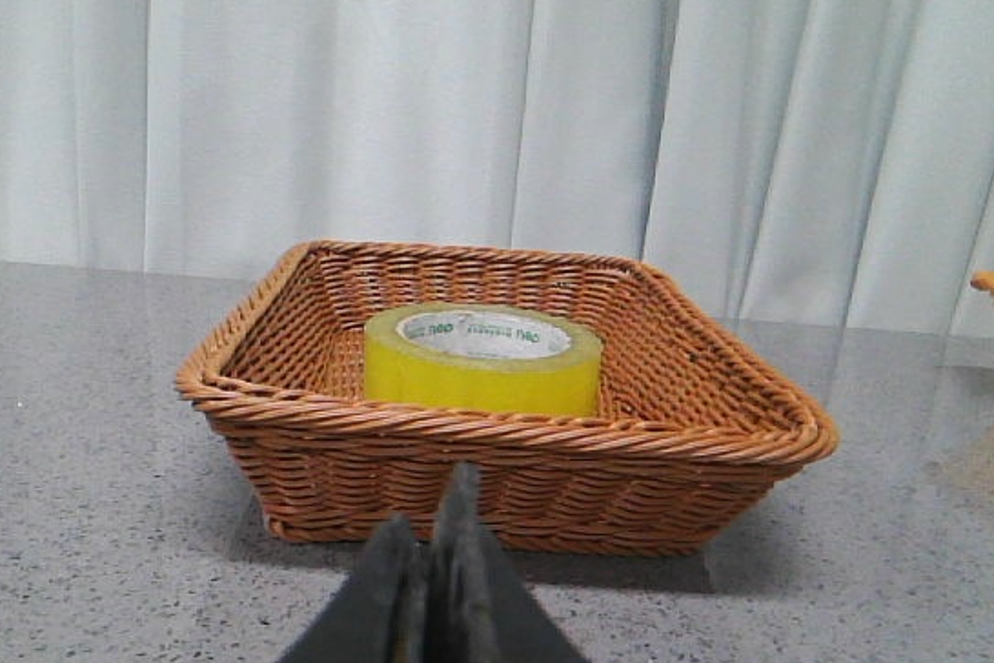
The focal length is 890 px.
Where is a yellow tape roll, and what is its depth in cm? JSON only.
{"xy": [408, 370], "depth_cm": 37.6}
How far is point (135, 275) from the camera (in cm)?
78.2
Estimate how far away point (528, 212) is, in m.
0.766
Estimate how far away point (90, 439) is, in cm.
43.3
